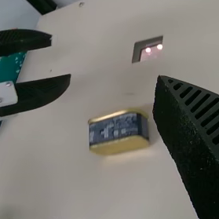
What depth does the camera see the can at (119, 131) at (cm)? 47.8
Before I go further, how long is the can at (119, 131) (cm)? 9.7
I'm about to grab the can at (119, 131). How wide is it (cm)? 6.8
